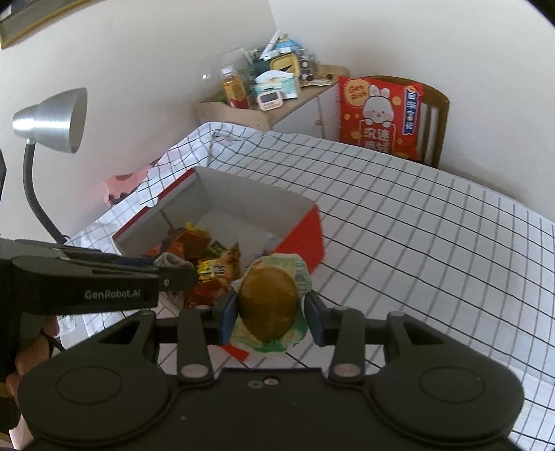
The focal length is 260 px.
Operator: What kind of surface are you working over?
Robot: A table covered with a white cloth that has a dark grid pattern.
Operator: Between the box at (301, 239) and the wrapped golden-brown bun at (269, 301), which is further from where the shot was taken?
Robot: The box
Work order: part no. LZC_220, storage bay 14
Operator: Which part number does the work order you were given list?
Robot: LZC_220
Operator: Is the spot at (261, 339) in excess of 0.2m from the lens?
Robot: No
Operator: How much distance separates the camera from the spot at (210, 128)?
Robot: Approx. 0.721m
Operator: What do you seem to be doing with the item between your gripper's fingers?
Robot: Moving a packaged food item into or out of a box
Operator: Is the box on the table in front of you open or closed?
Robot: Open
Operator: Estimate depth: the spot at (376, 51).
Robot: Approx. 0.807m
